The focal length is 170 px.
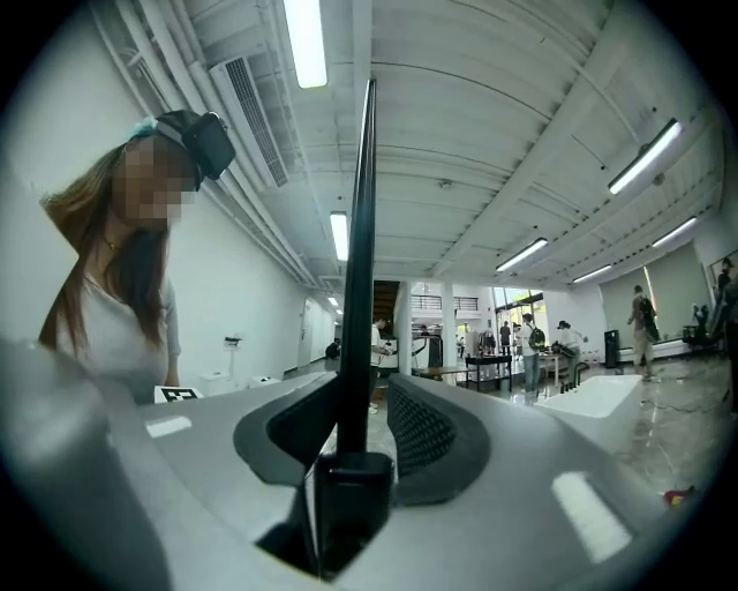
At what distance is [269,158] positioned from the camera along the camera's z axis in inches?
47.82

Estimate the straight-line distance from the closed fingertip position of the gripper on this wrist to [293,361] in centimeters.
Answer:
427.5

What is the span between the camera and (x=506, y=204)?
5.044 ft

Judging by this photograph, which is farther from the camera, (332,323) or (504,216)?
(332,323)

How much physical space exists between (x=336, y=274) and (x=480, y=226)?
2.856 meters

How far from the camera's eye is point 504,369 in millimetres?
3065

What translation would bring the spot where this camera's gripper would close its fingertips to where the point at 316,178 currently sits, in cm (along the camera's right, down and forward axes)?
(-52.2, -118.8, 146.8)

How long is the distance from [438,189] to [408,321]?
2621mm

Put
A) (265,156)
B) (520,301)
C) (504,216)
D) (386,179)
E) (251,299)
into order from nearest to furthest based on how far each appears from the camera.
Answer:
1. (265,156)
2. (386,179)
3. (504,216)
4. (251,299)
5. (520,301)

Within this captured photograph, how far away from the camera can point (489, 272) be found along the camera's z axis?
3.608 m

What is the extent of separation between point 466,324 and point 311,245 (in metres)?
4.311

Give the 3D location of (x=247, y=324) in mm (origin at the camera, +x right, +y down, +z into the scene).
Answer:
(-1725, 512, 2174)

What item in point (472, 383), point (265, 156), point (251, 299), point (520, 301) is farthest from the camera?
point (520, 301)

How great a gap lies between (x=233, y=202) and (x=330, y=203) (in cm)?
118.4

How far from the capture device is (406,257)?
10.090ft

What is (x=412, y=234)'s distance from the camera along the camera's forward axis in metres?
2.508

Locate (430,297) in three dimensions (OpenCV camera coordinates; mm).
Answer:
(1609, 209, 4337)

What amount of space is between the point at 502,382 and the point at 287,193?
5.135 metres

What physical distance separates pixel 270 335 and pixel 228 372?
110.0cm

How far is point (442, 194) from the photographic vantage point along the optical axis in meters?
1.710

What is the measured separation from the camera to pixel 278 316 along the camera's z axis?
308.9 cm

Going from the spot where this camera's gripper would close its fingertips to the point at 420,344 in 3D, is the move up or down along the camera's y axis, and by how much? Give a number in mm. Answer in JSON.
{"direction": "down", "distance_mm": 1164}

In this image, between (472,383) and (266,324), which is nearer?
(266,324)

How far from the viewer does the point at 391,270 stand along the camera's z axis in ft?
12.175

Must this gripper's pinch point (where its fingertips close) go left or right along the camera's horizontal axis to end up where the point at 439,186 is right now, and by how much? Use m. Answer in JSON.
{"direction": "right", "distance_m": 0.762}

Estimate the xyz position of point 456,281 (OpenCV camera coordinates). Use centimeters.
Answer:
(198.6, -18.2, 369.3)

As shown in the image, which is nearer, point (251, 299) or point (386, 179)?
point (386, 179)
